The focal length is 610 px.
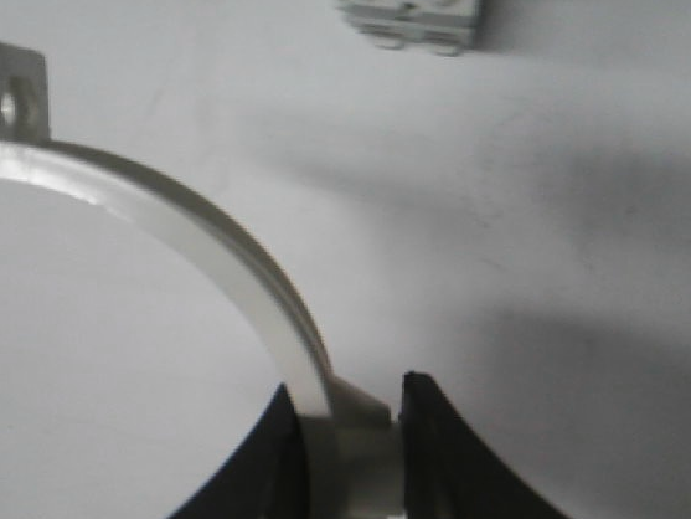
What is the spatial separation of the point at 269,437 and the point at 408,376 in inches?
1.40

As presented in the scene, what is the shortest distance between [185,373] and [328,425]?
12.7cm

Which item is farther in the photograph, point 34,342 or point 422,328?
point 34,342

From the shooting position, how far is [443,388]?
0.205 meters

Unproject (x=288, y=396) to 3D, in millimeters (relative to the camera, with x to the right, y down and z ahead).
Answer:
(-10, 23, 103)

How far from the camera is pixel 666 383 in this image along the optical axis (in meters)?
0.194

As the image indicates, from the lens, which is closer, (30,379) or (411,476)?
(411,476)

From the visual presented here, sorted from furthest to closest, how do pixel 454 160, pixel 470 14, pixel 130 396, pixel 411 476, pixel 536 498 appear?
pixel 130 396, pixel 454 160, pixel 470 14, pixel 411 476, pixel 536 498

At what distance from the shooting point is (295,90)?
200 millimetres

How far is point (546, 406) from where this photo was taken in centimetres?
20.0

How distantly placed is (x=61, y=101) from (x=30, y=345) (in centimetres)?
8.8

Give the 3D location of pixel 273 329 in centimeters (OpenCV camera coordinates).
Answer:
(-1.2, 1.2, 10.3)

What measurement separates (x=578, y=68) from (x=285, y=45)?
0.301ft

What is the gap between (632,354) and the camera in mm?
194

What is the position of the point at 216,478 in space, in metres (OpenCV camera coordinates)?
(-0.017, 0.029, 0.081)

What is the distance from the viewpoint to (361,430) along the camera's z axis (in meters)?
0.111

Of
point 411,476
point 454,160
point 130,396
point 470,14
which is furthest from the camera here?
point 130,396

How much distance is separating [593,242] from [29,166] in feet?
0.522

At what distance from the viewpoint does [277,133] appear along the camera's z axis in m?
0.203

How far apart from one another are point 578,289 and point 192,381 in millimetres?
134

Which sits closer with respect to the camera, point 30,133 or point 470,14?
point 30,133

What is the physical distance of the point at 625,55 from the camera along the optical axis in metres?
0.184

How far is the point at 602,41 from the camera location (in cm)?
18.5
